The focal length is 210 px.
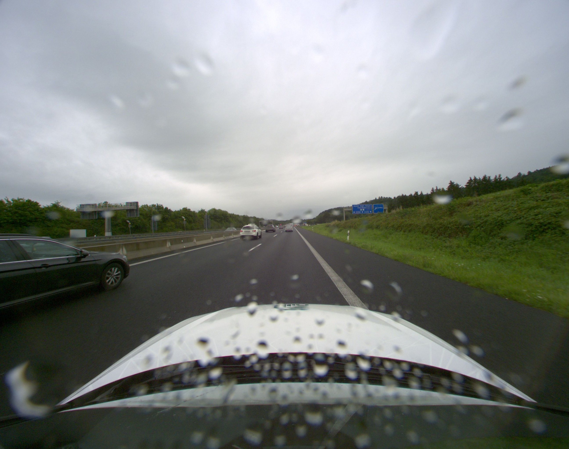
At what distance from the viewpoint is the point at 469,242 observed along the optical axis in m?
9.79

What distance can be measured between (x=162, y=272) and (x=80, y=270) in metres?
2.77

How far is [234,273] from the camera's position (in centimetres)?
692

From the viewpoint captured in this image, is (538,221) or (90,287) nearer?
(90,287)

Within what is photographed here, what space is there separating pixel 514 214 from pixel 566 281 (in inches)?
207

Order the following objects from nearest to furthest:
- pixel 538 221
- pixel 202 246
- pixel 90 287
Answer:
pixel 90 287 → pixel 538 221 → pixel 202 246

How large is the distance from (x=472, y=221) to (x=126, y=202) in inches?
2428

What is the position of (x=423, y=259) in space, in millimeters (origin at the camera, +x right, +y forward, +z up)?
(4945, 7819, -1333)

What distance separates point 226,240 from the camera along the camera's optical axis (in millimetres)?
23138

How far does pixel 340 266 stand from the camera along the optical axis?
7761 mm

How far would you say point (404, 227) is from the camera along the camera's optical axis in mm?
17185

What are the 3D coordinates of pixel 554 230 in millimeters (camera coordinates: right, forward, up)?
(8961, 7175, -232)

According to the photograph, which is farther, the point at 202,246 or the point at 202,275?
the point at 202,246

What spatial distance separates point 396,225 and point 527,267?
12.9 metres

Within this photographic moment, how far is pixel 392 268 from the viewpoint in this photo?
23.7 feet

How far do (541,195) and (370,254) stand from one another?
754 centimetres

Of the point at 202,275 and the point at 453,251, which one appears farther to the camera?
the point at 453,251

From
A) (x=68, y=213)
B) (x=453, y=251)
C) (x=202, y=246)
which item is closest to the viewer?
(x=453, y=251)

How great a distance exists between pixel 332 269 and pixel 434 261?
3641mm

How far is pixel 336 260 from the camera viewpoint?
904 cm

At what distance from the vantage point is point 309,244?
54.7ft

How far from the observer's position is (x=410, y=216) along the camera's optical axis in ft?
58.4

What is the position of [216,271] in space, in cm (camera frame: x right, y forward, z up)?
(-244, 727, -164)
